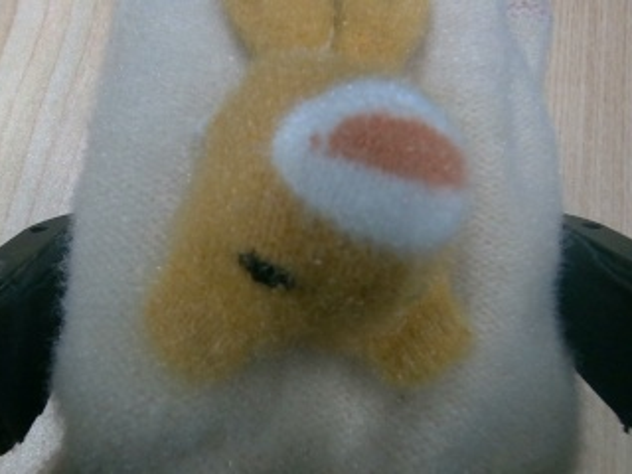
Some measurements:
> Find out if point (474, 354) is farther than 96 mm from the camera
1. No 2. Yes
1. No
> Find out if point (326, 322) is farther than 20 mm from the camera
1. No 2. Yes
2. Yes
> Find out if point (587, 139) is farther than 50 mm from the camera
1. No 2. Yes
2. Yes
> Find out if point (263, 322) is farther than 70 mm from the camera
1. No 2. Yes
1. No
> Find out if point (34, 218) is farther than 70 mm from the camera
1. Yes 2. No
1. Yes
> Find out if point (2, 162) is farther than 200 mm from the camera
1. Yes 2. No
2. No
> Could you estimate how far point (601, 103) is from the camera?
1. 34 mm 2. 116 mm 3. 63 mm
2. 116 mm
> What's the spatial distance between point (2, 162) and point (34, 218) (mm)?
17 mm
